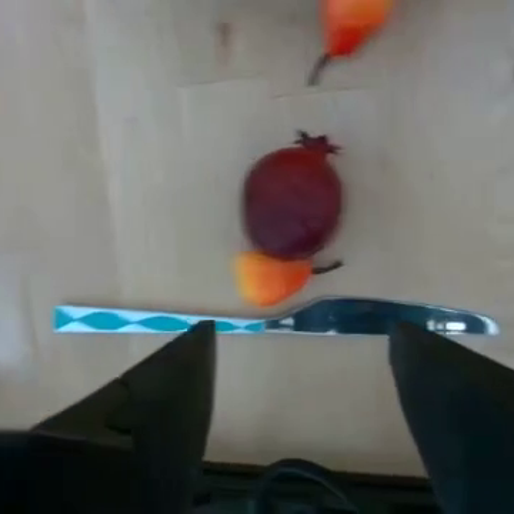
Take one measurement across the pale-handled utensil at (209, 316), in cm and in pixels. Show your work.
Physical size ≈ 22.4 cm
Edge pixels: (53, 316), (486, 316)
Apparent size = 486 − 53 = 433 px
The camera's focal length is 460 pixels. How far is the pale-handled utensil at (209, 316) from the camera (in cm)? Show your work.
Depth = focal length × physical size ÷ apparent size = 460 × 22.4 ÷ 433 = 23.8 cm
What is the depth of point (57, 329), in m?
0.257
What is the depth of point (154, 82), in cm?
22.6
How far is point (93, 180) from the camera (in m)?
0.245
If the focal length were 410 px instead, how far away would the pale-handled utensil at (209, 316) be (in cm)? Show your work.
Depth = focal length × physical size ÷ apparent size = 410 × 22.4 ÷ 433 = 21.2 cm
